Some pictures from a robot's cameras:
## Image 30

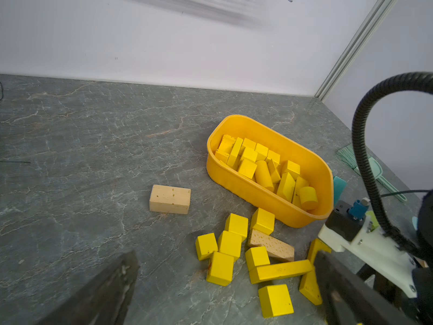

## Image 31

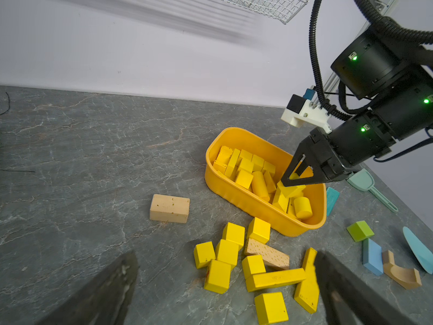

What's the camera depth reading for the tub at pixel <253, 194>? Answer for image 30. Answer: 31.4 centimeters.
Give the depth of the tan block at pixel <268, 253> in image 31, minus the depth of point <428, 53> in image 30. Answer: -19.7 centimeters.
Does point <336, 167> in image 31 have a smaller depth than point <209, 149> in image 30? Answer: Yes.
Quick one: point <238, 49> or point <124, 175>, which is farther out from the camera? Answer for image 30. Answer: Point <238, 49>.
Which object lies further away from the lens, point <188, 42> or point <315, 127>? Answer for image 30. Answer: Point <315, 127>.
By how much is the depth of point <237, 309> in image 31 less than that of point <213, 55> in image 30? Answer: 27.7 centimeters.
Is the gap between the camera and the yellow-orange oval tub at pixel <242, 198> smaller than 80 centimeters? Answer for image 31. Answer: Yes.
